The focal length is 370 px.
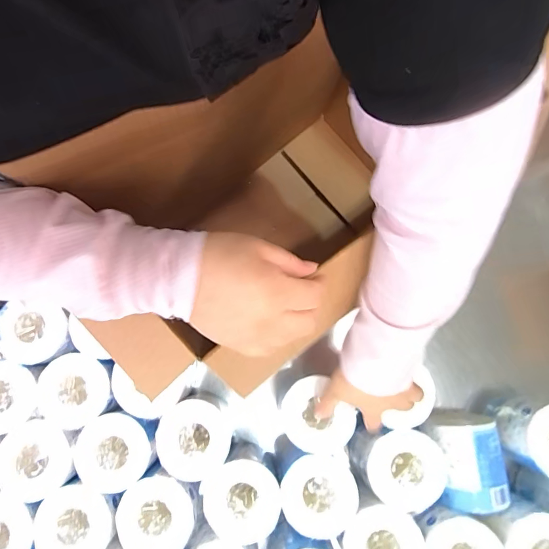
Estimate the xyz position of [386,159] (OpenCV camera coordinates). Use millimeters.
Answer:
(68, -71, 237)

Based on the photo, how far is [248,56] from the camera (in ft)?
0.612

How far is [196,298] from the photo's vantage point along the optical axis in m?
0.263

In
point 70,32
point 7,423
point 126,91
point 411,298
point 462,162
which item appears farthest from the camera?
point 7,423

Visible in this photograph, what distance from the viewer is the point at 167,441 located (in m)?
0.482

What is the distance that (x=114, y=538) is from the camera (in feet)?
1.502

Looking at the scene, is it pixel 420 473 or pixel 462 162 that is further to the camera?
pixel 420 473

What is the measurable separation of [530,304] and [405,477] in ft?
2.111

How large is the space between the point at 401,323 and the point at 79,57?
29.2 cm

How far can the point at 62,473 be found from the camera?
46.7cm

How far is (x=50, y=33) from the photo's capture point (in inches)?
5.84

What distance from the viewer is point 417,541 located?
0.478 meters

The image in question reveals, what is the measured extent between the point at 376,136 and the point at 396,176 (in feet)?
0.092

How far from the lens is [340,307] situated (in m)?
0.390

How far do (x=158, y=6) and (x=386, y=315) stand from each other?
0.907ft

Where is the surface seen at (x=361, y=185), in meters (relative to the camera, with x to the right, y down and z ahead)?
(0.151, -0.157, 0.677)

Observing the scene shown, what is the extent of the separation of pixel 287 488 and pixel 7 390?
39.7 cm

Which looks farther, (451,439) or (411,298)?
(451,439)

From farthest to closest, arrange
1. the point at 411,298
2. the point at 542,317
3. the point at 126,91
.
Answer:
the point at 542,317, the point at 411,298, the point at 126,91

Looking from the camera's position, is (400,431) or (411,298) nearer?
(411,298)

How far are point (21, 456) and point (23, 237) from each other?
387 mm

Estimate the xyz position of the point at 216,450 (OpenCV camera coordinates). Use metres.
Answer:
(-0.077, 0.231, 0.485)

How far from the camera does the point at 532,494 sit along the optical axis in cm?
57.1
